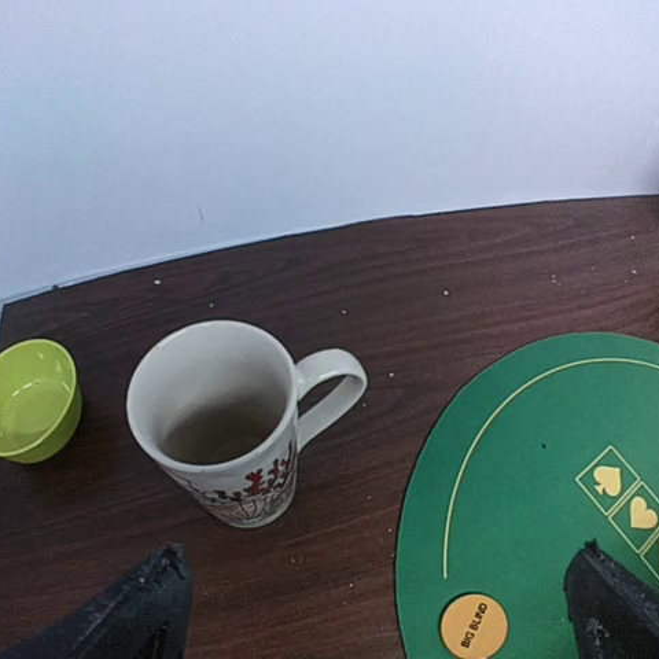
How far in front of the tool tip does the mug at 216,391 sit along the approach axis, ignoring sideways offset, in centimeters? 17.9 centimeters
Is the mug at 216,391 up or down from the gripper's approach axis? Down
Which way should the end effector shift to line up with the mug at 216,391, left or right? Left
